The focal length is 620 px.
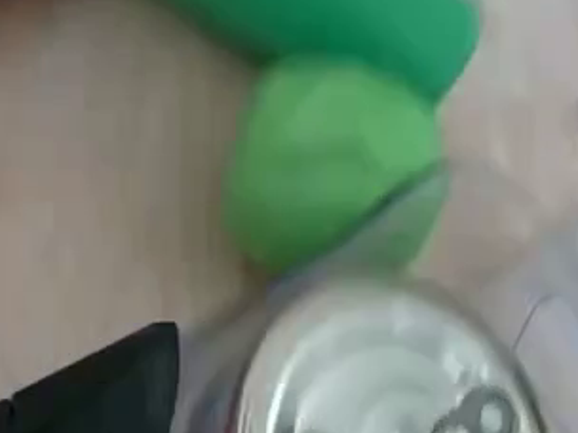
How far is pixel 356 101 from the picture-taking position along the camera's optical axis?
0.674ft

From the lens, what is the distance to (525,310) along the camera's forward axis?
0.980 feet

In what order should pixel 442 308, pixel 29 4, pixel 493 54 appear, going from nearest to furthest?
pixel 442 308
pixel 29 4
pixel 493 54

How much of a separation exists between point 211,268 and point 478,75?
225 millimetres

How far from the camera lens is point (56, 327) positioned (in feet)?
0.661

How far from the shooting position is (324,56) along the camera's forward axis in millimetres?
257

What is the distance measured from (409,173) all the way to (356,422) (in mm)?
84

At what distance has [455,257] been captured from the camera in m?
0.294

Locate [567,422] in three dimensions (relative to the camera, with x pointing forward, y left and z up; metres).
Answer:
(0.278, -0.133, -0.098)

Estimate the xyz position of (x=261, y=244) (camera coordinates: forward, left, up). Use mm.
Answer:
(209, 9, -10)

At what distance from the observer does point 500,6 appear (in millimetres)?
417

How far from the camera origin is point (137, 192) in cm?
23.5

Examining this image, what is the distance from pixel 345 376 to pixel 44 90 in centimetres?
16.1

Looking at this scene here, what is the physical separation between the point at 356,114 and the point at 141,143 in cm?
9.1

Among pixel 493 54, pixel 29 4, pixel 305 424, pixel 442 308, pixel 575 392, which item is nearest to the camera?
pixel 305 424

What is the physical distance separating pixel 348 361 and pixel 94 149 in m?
0.135

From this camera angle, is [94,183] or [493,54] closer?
[94,183]

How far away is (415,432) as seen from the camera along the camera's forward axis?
151 millimetres

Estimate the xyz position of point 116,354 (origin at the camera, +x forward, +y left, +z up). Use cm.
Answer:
(9.1, 2.5, -2.0)

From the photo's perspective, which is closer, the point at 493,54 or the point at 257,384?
the point at 257,384

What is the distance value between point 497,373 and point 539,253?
6.95 inches

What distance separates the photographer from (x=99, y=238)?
0.726 ft
